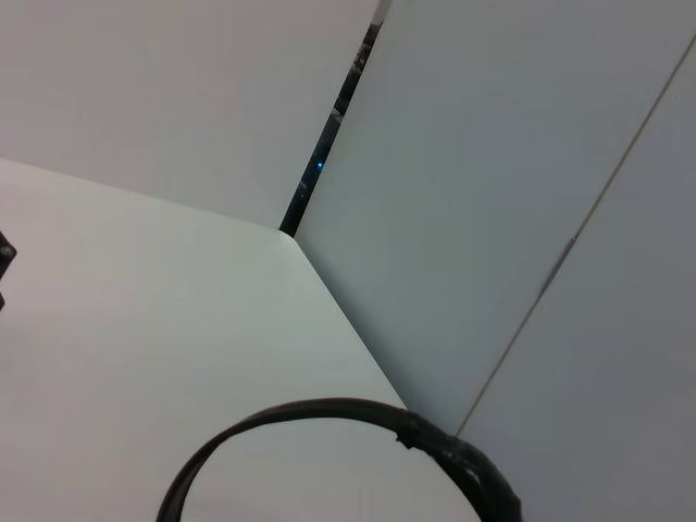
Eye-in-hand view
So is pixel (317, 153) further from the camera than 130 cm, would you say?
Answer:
No
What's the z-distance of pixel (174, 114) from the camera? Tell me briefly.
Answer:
From the viewpoint of this photo, pixel (174, 114) is 71 cm away.
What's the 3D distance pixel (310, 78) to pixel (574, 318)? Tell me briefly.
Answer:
Measured point to point, pixel (310, 78) and pixel (574, 318) are 42 cm apart.
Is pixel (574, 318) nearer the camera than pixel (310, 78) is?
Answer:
Yes
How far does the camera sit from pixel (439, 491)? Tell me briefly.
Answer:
The depth of pixel (439, 491) is 49 cm.
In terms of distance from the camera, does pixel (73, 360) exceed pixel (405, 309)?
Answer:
No
